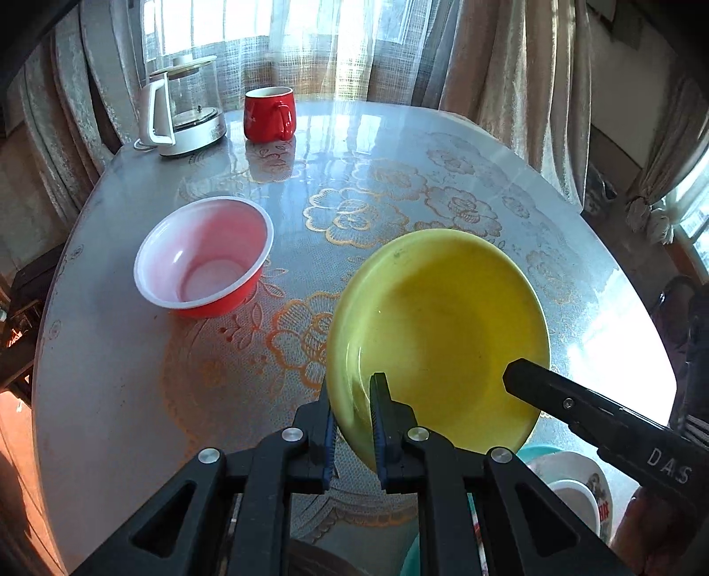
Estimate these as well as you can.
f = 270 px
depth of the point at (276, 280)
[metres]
0.233 m
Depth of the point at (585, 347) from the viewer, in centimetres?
24.2 cm
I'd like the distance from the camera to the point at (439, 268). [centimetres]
13.9 cm
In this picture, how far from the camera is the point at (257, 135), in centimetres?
34.4 cm
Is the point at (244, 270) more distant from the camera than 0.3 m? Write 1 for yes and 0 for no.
0
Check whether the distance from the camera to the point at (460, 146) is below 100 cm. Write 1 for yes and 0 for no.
1
